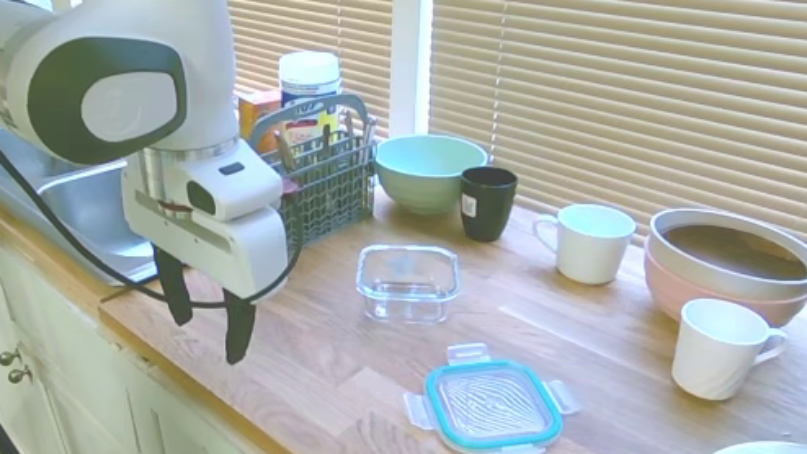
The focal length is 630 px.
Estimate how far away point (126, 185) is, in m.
0.601
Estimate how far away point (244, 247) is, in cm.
49.9
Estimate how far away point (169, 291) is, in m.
0.641
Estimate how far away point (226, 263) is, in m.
0.535
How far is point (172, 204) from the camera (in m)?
0.535
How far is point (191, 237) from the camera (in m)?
0.557
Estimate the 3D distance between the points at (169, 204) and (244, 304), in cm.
11.0
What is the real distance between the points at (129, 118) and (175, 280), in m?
0.240
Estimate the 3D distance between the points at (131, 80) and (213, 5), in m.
0.093
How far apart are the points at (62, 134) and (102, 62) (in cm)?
5.2
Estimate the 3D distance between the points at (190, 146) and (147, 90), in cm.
7.4
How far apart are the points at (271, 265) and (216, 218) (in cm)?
5.9
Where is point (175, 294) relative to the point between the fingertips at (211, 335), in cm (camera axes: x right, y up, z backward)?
-3.6, 4.1, 0.2
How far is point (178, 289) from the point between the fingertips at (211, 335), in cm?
5.7
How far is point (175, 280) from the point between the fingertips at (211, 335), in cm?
6.6
